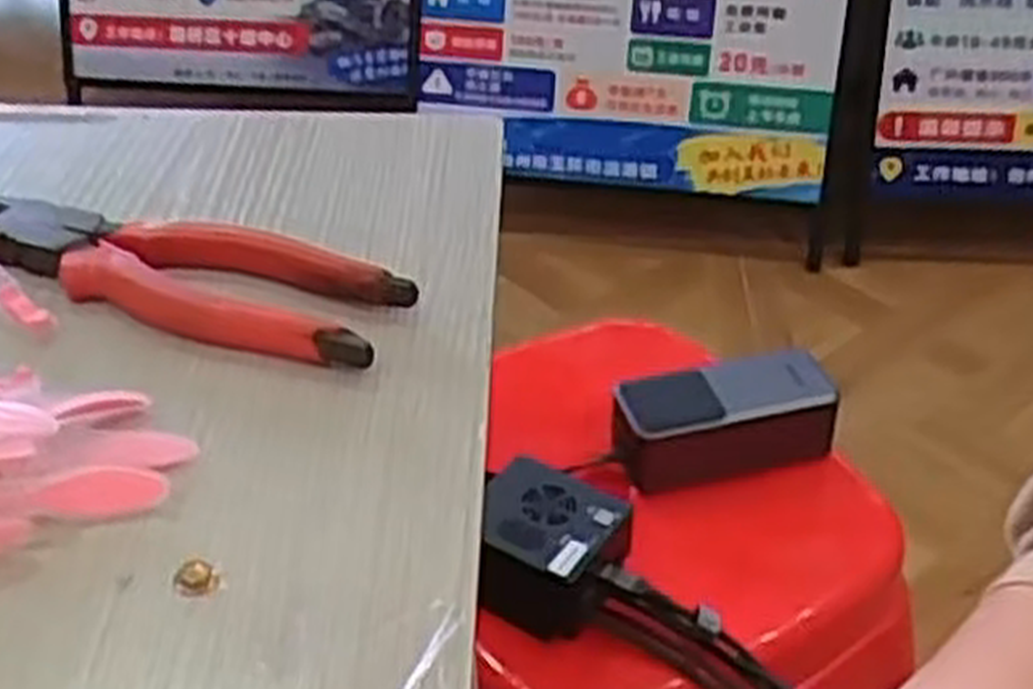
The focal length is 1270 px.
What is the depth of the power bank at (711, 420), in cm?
74.8
